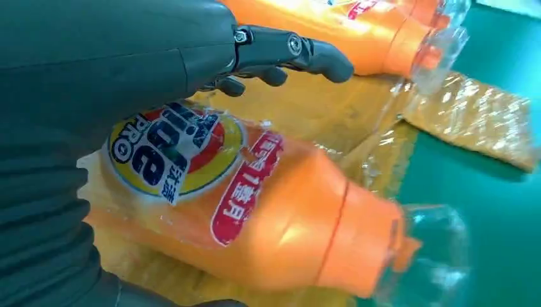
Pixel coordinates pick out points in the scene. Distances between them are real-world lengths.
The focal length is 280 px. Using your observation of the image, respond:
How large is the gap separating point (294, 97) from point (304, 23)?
0.245 ft

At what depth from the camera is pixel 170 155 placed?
0.393ft

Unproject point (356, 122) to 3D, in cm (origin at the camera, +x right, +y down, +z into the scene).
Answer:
(7.5, -2.8, 23.9)

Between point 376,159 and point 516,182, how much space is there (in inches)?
4.55

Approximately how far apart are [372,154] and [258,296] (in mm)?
137

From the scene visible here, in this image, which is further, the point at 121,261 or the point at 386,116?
the point at 386,116

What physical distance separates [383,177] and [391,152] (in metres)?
0.029

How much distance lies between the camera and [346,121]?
0.238m

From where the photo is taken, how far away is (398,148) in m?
0.226

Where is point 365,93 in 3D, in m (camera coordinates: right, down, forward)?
(0.092, -0.058, 0.264)

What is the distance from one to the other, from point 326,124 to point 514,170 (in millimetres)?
161

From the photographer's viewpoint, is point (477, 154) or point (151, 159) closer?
point (151, 159)

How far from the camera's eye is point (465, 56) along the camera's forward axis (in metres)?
0.339

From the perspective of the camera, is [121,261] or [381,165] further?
[381,165]

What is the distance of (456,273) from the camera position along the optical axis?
0.163 m

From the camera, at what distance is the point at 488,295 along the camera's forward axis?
6.14 inches

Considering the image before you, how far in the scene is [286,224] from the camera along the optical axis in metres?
0.111

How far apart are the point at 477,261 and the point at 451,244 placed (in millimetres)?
17

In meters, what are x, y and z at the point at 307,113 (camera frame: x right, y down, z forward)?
(0.033, -0.035, 0.241)

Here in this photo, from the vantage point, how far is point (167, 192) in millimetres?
119

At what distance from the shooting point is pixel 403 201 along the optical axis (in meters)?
0.194
